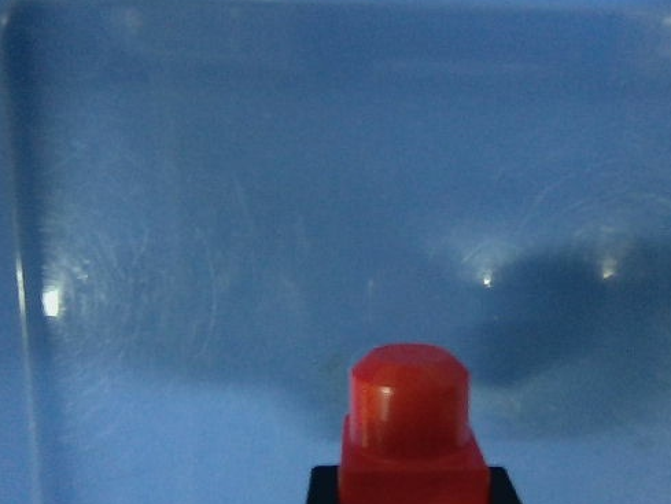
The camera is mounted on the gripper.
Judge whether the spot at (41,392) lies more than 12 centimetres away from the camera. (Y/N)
Y
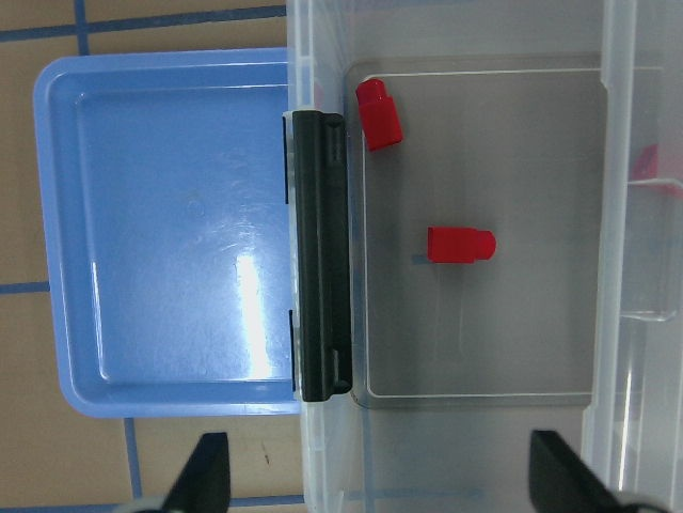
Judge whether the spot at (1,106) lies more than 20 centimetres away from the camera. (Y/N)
Y
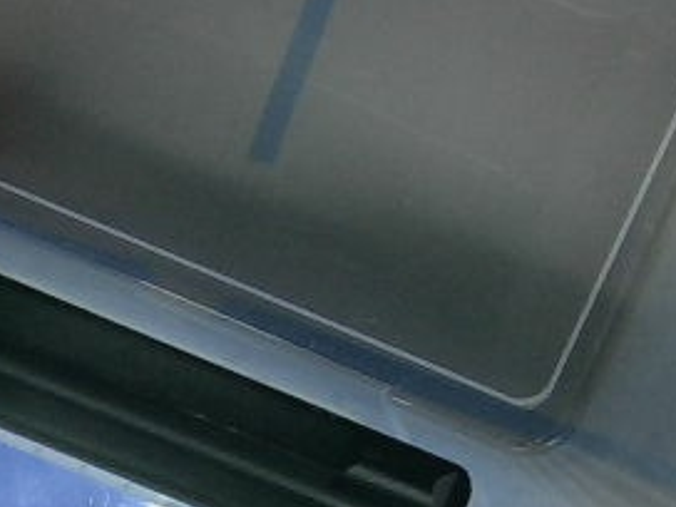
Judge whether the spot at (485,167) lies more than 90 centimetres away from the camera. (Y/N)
N
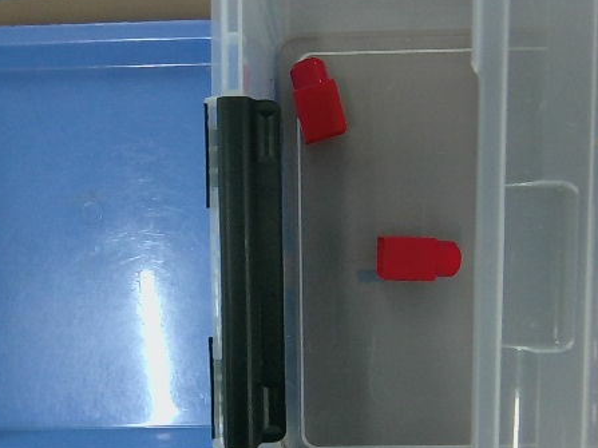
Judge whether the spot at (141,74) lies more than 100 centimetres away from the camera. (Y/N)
N
